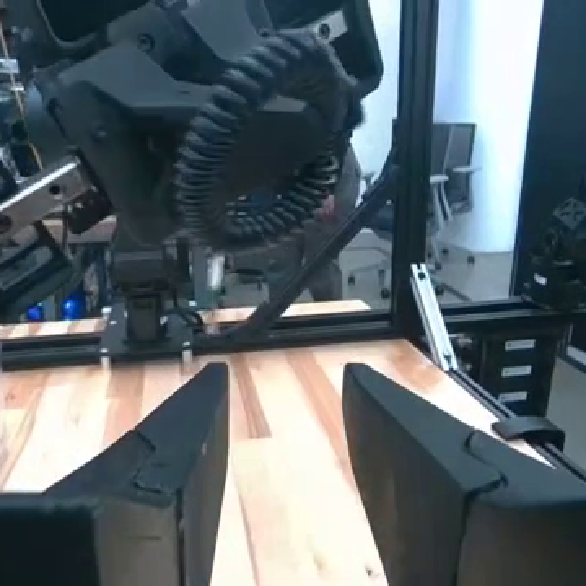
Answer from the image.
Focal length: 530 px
alignment offset from the gripper axis to the black coil @ (290, 67) (cm; use signs: + is right and up): 0.0, 6.3
tool tip to the black coil @ (290, 67) along axis (cm): 2.2
